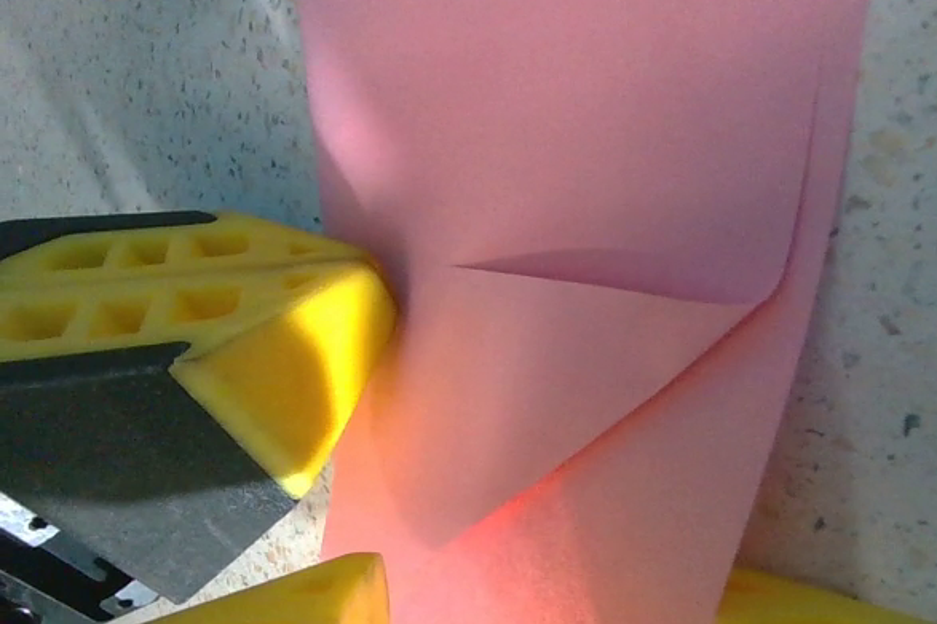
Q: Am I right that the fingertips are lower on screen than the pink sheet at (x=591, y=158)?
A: yes
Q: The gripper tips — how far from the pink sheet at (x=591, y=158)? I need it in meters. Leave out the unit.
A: 0.064
